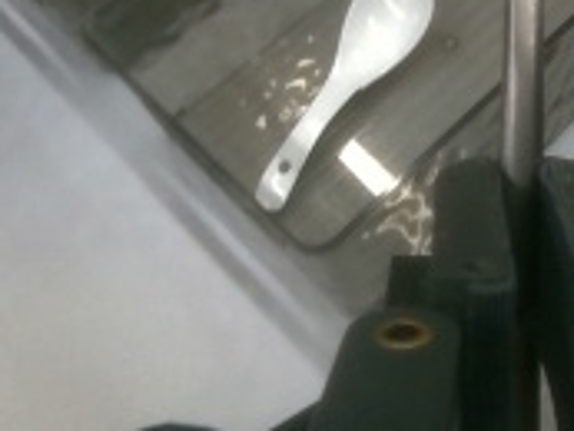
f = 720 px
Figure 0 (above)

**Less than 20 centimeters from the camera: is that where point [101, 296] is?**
no

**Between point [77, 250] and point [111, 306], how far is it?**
3.5 centimeters

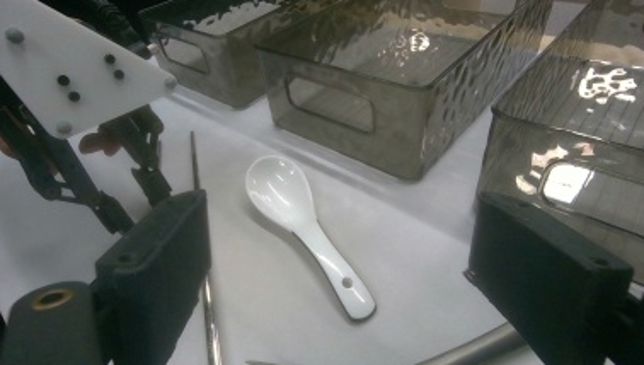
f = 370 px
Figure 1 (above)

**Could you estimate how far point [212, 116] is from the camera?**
36.9 centimeters

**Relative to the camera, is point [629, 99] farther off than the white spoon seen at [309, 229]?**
yes

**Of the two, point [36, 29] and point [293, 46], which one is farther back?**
point [293, 46]

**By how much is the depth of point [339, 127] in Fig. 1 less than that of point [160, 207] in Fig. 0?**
7.3 centimeters

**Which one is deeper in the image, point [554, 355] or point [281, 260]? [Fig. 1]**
point [281, 260]

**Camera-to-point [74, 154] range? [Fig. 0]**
38.4 centimeters

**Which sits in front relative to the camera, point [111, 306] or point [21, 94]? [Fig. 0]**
point [111, 306]

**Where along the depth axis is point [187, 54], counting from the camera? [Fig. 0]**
35.3 centimeters

